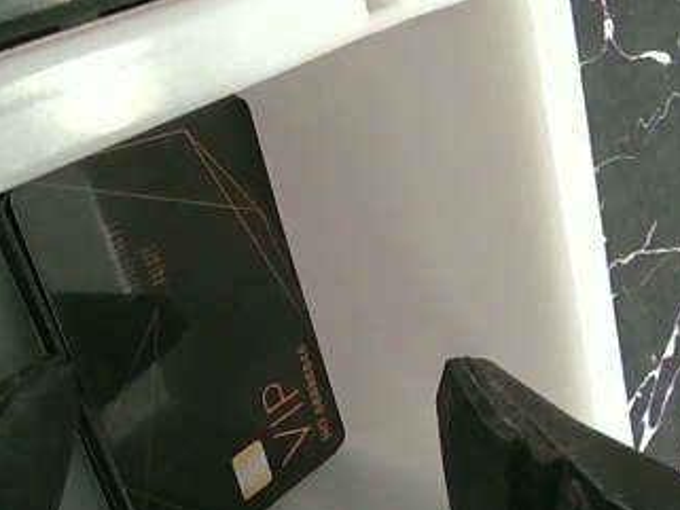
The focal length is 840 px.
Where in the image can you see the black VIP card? <185, 333>
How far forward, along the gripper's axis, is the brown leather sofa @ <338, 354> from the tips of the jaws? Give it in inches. not in frame
